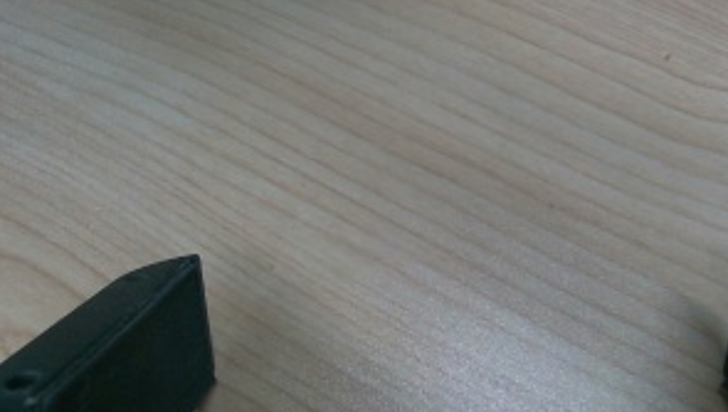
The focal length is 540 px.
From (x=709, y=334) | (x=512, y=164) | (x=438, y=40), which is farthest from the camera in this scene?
(x=438, y=40)

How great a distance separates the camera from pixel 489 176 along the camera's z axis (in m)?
0.11

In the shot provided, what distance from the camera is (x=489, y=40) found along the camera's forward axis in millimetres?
133

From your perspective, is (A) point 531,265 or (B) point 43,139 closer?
(A) point 531,265

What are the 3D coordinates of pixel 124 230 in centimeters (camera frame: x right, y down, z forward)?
(-4.8, 0.5, 11.3)

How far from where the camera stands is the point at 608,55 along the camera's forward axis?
5.01 inches

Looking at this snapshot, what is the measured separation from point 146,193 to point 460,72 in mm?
75

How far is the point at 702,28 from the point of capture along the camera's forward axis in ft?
0.43

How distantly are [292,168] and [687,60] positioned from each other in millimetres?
98

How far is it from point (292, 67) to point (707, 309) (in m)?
0.10

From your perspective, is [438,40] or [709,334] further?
[438,40]

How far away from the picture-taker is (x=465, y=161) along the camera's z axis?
0.12m

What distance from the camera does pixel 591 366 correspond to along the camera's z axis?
9.0 cm

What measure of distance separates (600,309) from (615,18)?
0.262 ft

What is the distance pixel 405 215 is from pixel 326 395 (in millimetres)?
38

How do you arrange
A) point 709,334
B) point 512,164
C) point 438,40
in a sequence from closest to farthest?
point 709,334 → point 512,164 → point 438,40

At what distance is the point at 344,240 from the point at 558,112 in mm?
57

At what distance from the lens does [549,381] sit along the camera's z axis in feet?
0.29

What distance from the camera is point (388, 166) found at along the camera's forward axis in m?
0.12

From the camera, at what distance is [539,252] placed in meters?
0.10

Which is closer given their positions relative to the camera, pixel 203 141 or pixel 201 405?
pixel 201 405

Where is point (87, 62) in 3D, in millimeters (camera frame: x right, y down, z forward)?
(-66, -34, 139)

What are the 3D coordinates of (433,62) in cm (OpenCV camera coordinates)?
(1.7, -3.4, 13.0)
